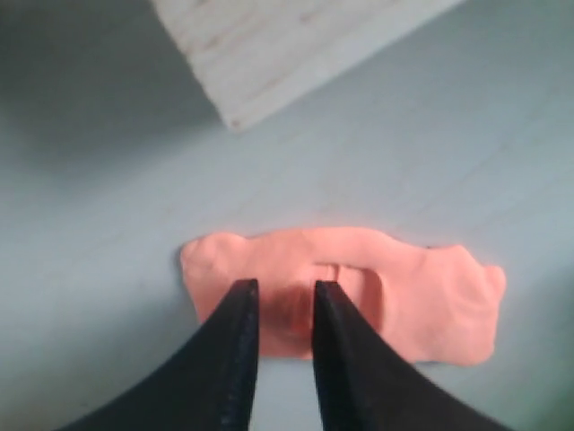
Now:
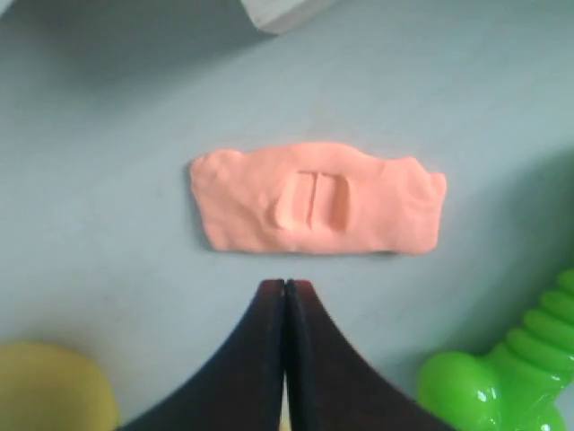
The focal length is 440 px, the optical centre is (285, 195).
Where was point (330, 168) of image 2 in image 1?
[356, 259]
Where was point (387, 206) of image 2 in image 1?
[429, 309]
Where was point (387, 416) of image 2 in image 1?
on the gripper
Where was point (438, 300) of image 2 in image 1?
[492, 415]
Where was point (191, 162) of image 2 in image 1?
[182, 247]
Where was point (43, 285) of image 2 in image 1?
[10, 386]
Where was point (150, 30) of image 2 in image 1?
[129, 91]
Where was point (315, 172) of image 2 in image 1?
[336, 264]
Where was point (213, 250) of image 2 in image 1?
hidden
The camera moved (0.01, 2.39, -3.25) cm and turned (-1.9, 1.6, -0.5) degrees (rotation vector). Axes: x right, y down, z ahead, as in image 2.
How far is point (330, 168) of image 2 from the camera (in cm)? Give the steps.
Match in image 1: (356, 259)
Lens distortion: small
With the camera's turn undone = (356, 259) rotated by (1.9, -1.6, 0.5) degrees = (343, 244)
Disparity in y = 244 − 168 = 76 px
Pixels from centre = 244 − 195 = 49 px
Depth = (focal length × move down − pixels from centre × move ahead) / disparity = (440 × 2.39 − 49 × (-3.25)) / 76 = (1051.6 − (-159.25)) / 76 = 1210.85 / 76 = 15.9 cm
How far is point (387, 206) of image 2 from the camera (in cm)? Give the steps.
Match in image 1: (429, 309)
Lens distortion: small
With the camera's turn undone = (429, 309) rotated by (1.9, -1.6, 0.5) degrees = (414, 294)
Disparity in y = 294 − 206 = 88 px
Pixels from centre = 294 − 195 = 99 px
Depth = (focal length × move down − pixels from centre × move ahead) / disparity = (440 × 2.39 − 99 × (-3.25)) / 88 = (1051.6 − (-321.75)) / 88 = 1373.35 / 88 = 15.6 cm
